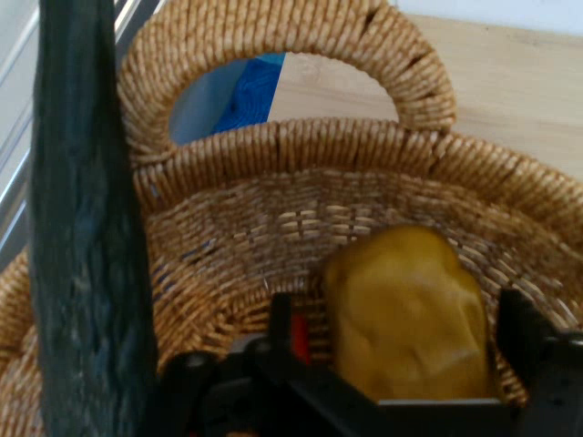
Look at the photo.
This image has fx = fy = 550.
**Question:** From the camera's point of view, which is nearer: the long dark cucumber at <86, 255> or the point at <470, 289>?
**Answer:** long dark cucumber at <86, 255>

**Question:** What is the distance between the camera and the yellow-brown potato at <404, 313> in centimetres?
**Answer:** 18

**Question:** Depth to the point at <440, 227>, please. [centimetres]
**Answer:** 20

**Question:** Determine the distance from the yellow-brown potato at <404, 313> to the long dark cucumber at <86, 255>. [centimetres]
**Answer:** 10

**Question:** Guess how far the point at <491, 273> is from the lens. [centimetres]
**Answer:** 20

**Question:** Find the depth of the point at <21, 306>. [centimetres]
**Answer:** 18

